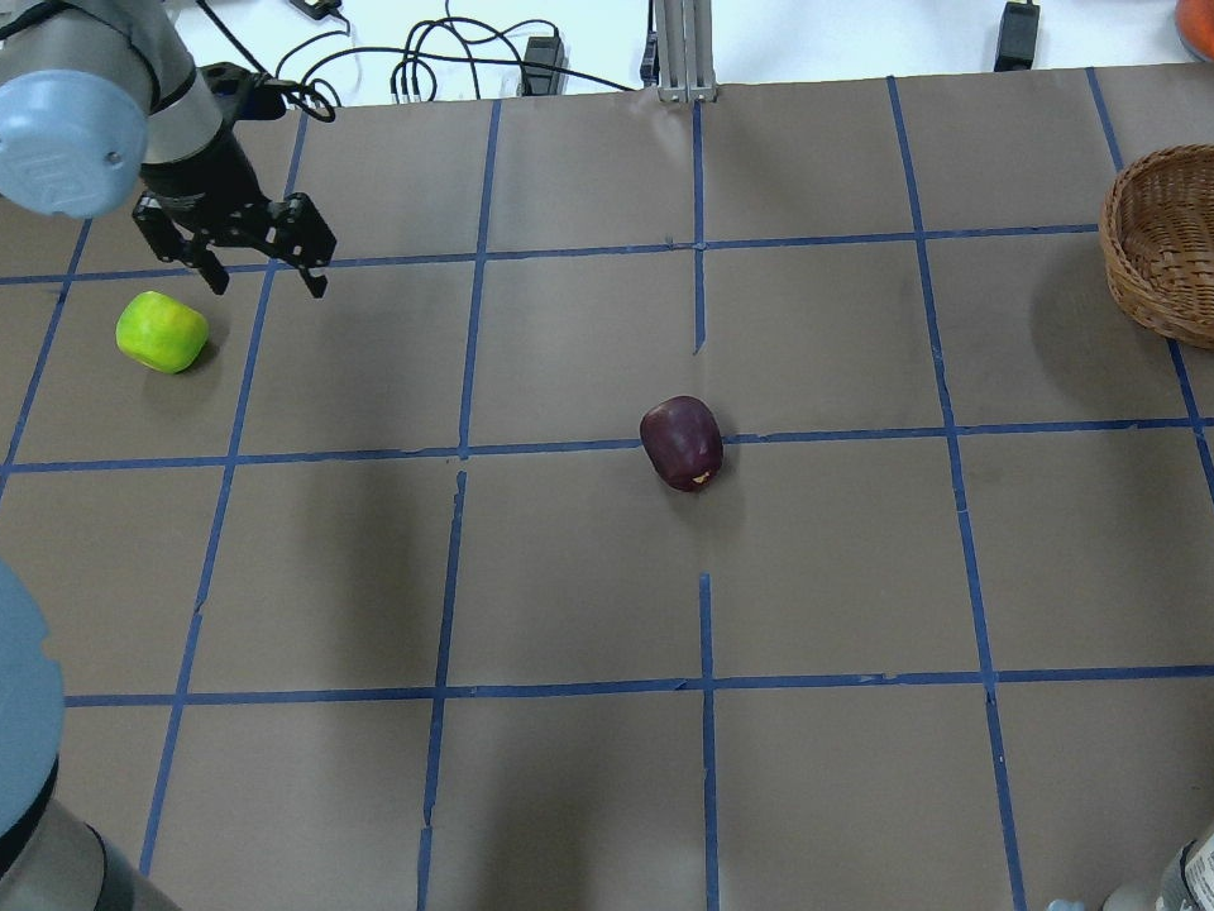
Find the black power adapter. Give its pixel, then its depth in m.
(1016, 44), 1.152 m
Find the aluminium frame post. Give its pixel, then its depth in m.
(683, 28), 0.972 m
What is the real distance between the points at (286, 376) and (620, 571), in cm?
42.7
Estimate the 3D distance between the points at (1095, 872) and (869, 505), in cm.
35.2
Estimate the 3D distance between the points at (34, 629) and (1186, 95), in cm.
119.5
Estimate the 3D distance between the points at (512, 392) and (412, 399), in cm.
10.5
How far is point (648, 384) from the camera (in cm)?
91.3
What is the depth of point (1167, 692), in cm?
76.5
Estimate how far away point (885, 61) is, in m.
1.180
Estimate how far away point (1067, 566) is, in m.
0.809
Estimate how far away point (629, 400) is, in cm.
90.7
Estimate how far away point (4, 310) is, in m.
0.998
